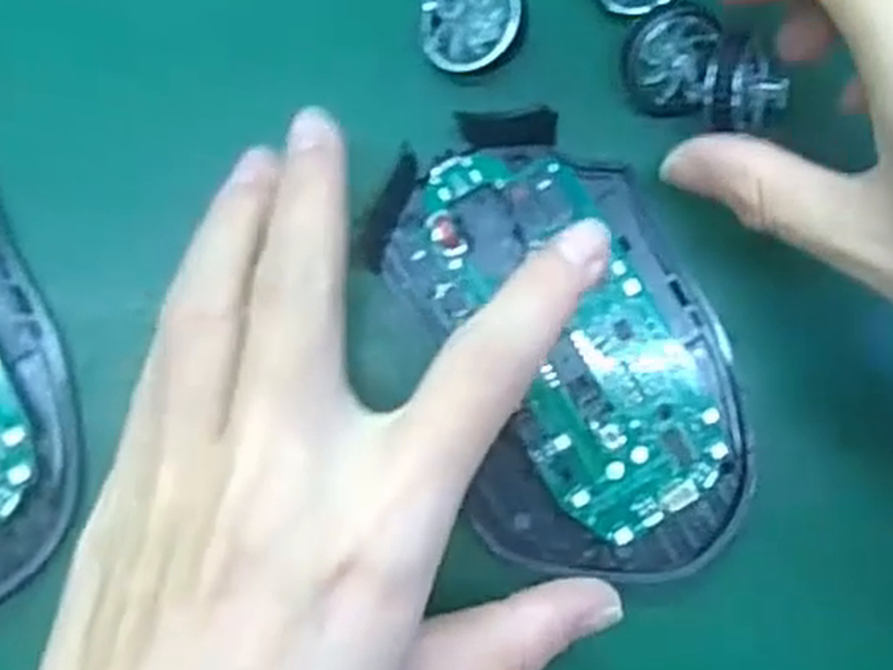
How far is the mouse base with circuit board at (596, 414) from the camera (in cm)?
25.0
